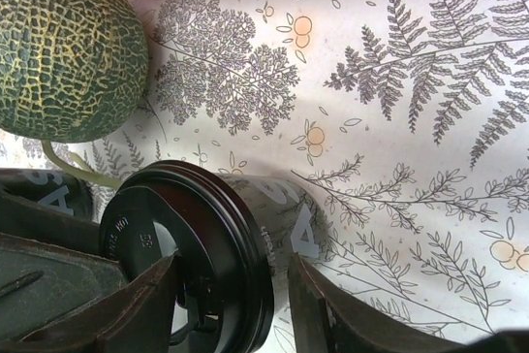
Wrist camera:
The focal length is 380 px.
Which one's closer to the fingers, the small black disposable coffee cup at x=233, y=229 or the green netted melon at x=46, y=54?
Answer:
small black disposable coffee cup
